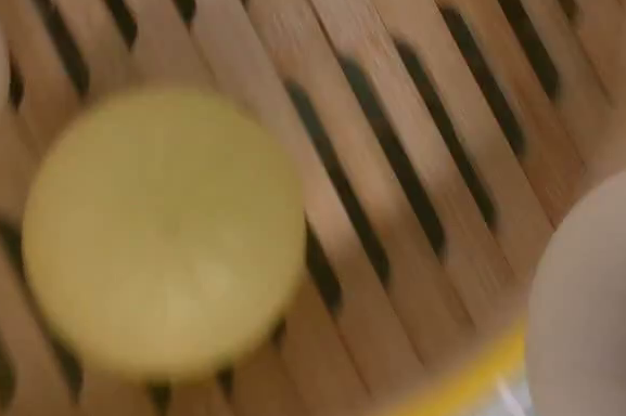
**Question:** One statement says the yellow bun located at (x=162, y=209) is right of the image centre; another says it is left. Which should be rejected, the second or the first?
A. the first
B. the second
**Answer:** A

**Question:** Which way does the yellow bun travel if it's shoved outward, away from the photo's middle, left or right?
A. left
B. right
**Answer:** A

